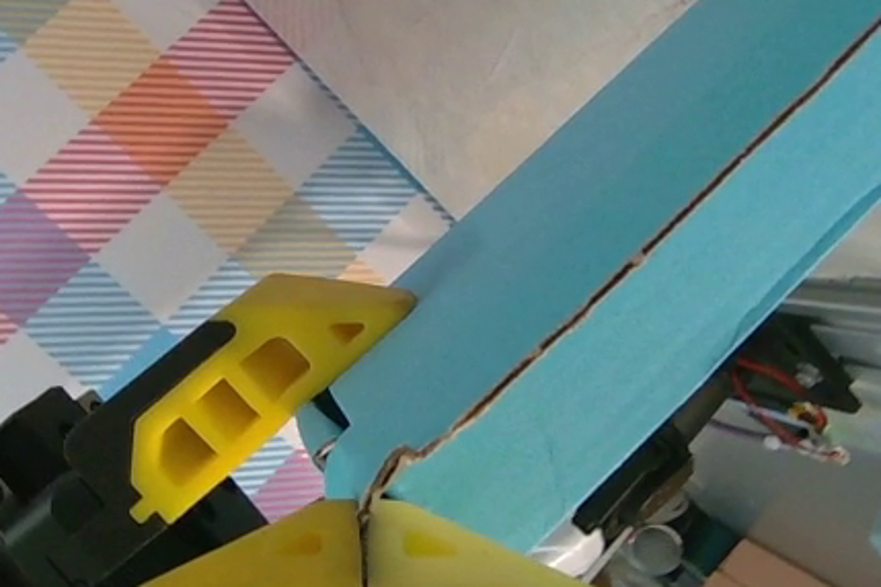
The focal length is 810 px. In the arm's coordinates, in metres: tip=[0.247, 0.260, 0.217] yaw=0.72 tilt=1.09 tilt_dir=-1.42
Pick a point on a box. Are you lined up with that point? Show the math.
Box: at (730, 218)
Spot straight below the gripper: (822, 53)
Gap right in the picture ~ 0.006 m, ignoring height (the point only appears left of the landing spot because of the viewpoint)
Gap up in the picture ~ -0.008 m
Picture right, in the arm's axes = (cos(yaw), sin(yaw)) = (cos(0.72), sin(0.72)) = (0.752, 0.659)
Picture up, in the arm's axes = (-sin(yaw), cos(yaw)) = (-0.659, 0.752)
Move = gap right * picture right + gap up * picture up = 0.006 * (0.752, 0.659) + (-0.008) * (-0.659, 0.752) = (0.010, -0.002) m
Target = tip + move = (0.247, 0.260) + (0.010, -0.002) = (0.257, 0.258) m
Length of the move = sqrt(0.010**2 + (-0.002)**2) = 0.010 m
Lined up (within 0.02 m)? 0.010 < 0.02, so yes
